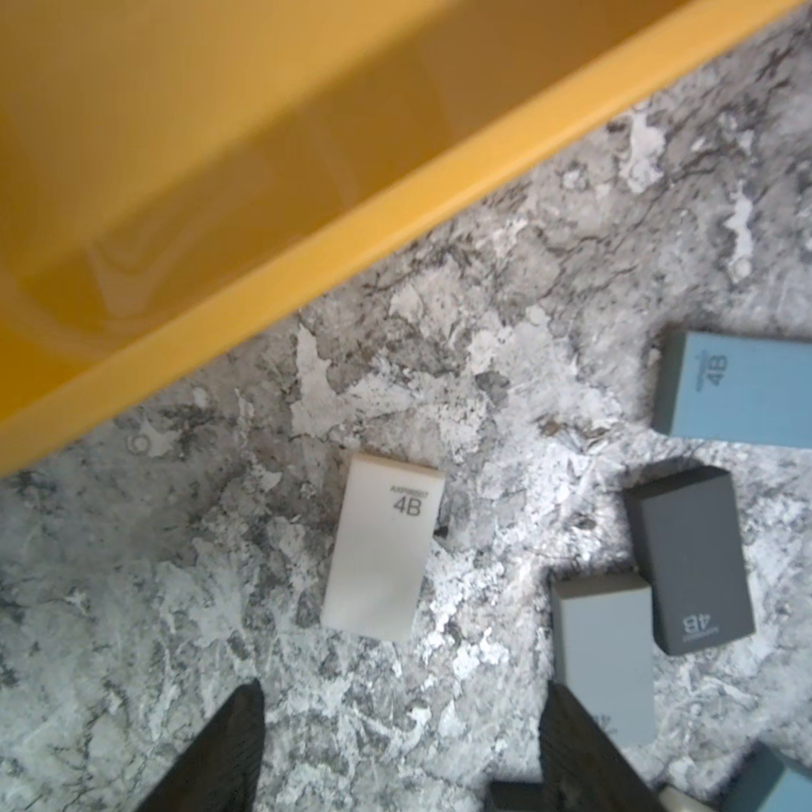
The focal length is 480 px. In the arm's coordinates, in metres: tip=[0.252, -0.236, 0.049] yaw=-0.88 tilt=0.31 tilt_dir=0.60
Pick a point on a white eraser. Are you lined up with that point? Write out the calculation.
White eraser: pixel (385, 548)
Where the gripper would land: (389, 621)
Gap right in the picture ~ -0.001 m
Gap up in the picture ~ 0.019 m
Picture right, in the arm's axes = (cos(yaw), sin(yaw)) = (cos(-0.88), sin(-0.88)) = (0.637, -0.771)
Picture up, in the arm's axes = (-sin(yaw), cos(yaw)) = (0.771, 0.637)
Move = gap right * picture right + gap up * picture up = -0.001 * (0.637, -0.771) + 0.019 * (0.771, 0.637) = (0.014, 0.013) m
Target = tip + move = (0.252, -0.236) + (0.014, 0.013) = (0.266, -0.223) m
Length of the move = sqrt(0.014**2 + 0.013**2) = 0.019 m
Lined up (within 0.02 m)? 0.019 < 0.02, so yes
